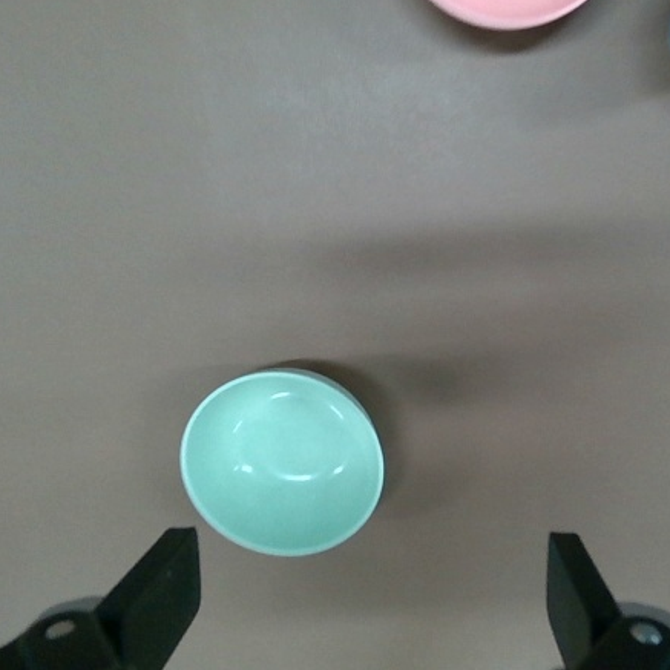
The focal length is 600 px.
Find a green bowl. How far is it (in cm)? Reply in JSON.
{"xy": [282, 456], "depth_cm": 44.1}
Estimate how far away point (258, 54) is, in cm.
37.4
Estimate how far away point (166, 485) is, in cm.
46.0
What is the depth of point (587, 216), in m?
0.398
